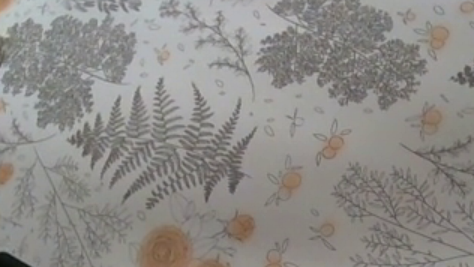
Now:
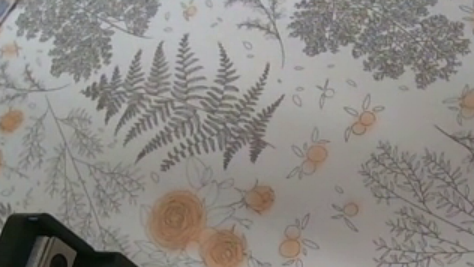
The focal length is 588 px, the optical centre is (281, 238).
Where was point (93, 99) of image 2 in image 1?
[78, 146]
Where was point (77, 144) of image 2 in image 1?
[66, 190]
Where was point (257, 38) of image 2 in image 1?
[227, 75]
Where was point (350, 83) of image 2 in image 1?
[317, 110]
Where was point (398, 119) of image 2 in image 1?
[365, 140]
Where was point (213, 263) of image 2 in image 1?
out of view
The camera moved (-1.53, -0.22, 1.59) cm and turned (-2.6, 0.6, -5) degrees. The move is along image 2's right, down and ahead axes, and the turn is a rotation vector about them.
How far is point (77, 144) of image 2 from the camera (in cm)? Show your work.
In image 1: (66, 190)
Lens distortion: small
Without the rotation = (66, 190) rotated by (2.6, -0.6, 5) degrees = (64, 144)
Shift in x = 64 − 77 = -13 px
Pixels from centre = 64 − 281 = -217 px
Depth = (focal length × move right − pixels from centre × move ahead) / shift = (588 × (-1.53) − (-217) × 1.59) / (-13) = (-899.64 − (-345.03)) / (-13) = -554.61 / (-13) = 42.7 cm
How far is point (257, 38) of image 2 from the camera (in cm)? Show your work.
In image 1: (227, 75)
Lens distortion: small
Without the rotation = (227, 75) rotated by (2.6, -0.6, 5) degrees = (236, 41)
Shift in x = 236 − 257 = -21 px
Pixels from centre = 236 − 281 = -45 px
Depth = (focal length × move right − pixels from centre × move ahead) / shift = (588 × (-1.53) − (-45) × 1.59) / (-21) = (-899.64 − (-71.55)) / (-21) = -828.09 / (-21) = 39.4 cm
